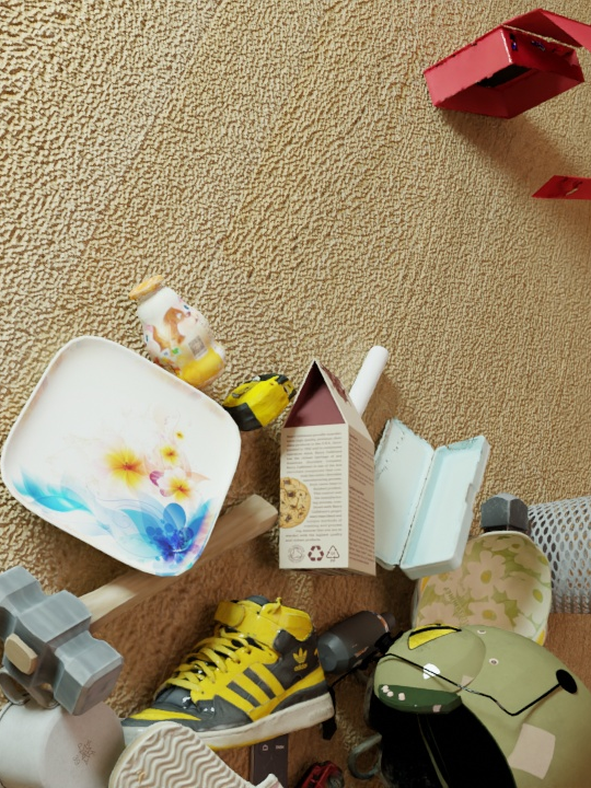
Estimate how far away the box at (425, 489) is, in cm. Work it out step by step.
Edge pixels: (410, 429), (410, 578)
Real size across the view ≈ 16.3 cm
Size in the image = 578 − 429 = 149 px
Focal length ≈ 1000 px
Distance from the camera = focal length × real size / size in the image = 1000 × 16.3 / 149 = 109.4 cm
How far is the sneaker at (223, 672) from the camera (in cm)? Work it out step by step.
Edge pixels: (125, 718), (330, 718)
Real size across the view ≈ 17.9 cm
Size in the image = 330 − 125 = 205 px
Distance from the camera = focal length × real size / size in the image = 1000 × 17.9 / 205 = 87.3 cm
